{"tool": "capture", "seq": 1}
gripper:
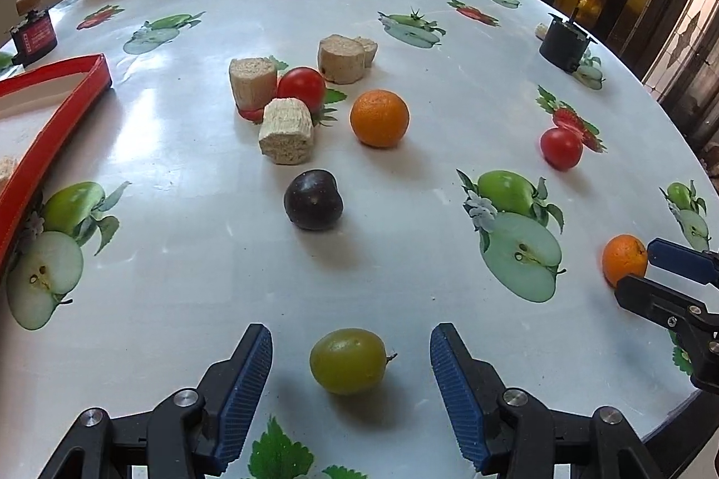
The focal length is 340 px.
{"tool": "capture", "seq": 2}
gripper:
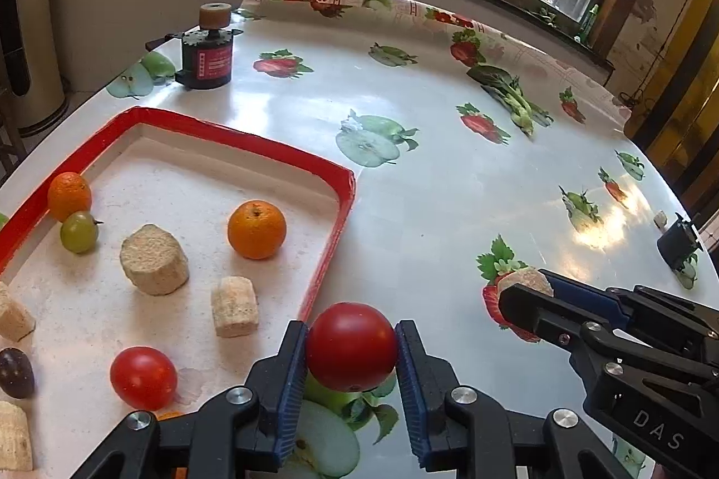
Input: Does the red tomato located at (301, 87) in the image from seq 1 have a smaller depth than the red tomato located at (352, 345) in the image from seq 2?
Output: No.
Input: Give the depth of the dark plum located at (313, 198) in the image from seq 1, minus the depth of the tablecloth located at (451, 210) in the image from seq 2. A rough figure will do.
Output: -13 cm.
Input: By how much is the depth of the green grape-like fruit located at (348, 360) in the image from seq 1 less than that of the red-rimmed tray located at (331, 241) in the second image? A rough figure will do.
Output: 9 cm.
